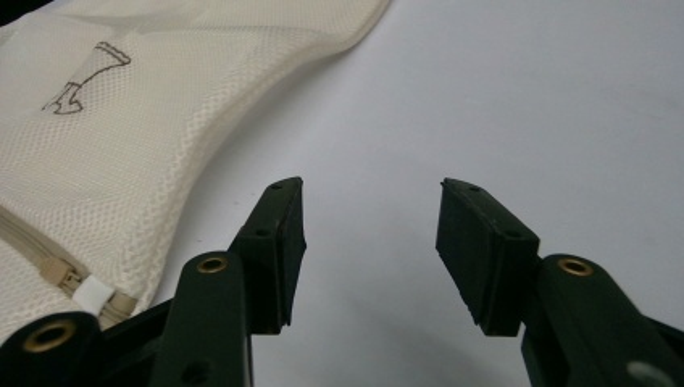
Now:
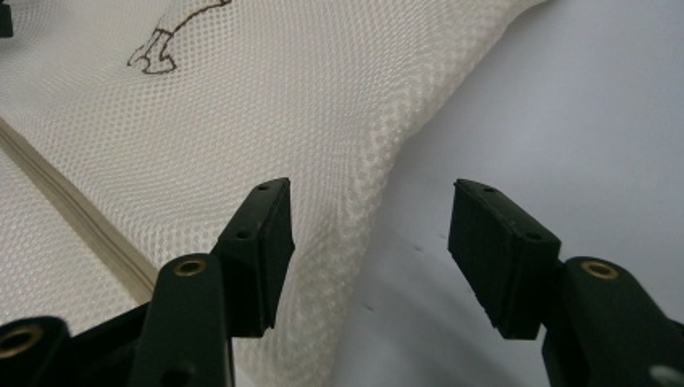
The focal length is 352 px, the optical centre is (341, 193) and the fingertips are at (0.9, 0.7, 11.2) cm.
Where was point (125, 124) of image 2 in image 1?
[34, 149]
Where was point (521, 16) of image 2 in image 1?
[323, 62]
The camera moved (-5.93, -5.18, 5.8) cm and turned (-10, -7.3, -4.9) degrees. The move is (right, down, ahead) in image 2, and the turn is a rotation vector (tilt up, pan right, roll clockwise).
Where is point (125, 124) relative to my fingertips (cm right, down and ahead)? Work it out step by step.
In image 1: (34, 149)
Lens distortion: small
Corrected for the turn = (34, 149) rotated by (10, 7.3, 4.9) degrees = (102, 69)
Disparity in y = 69 - 124 = -55 px
Pixels from centre = 69 - 193 = -124 px
Depth = (focal length * move down - pixels from centre * move ahead) / disparity = (352 * (-5.18) - (-124) * 5.8) / (-55) = (-1823.36 - (-719.2)) / (-55) = -1104.16 / (-55) = 20.1 cm
Right of the camera = (x - centre x) * depth / focal length = (125 - 341) * 20.1 / 352 = -12.3 cm
Down from the camera = (y - centre y) * depth / focal length = (124 - 193) * 20.1 / 352 = -3.9 cm
Offset = (right, down, depth) - fingertips = (-12.3, -3.9, 20.1) - (0.9, 0.7, 11.2) = (-13.2, -4.6, 8.9) cm
Is that point where the fingertips would close? no
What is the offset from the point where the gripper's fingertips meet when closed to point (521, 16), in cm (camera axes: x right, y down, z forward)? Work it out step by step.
In image 1: (323, 62)
Lens distortion: small
Corrected for the turn = (323, 62) rotated by (10, 7.3, 4.9) degrees = (383, -13)
Disparity in x = 383 - 521 = -138 px
Pixels from centre = 383 - 341 = 42 px
Depth = (focal length * move right - pixels from centre * move ahead) / disparity = (352 * (-5.93) - 42 * 5.8) / (-138) = (-2087.36 - 243.6) / (-138) = -2330.96 / (-138) = 16.9 cm
Right of the camera ~ 8.8 cm
Down from the camera ~ -8.6 cm
Offset = (right, down, depth) - fingertips = (8.8, -8.6, 16.9) - (0.9, 0.7, 11.2) = (7.9, -9.3, 5.7) cm
Is that point where the fingertips would close? no
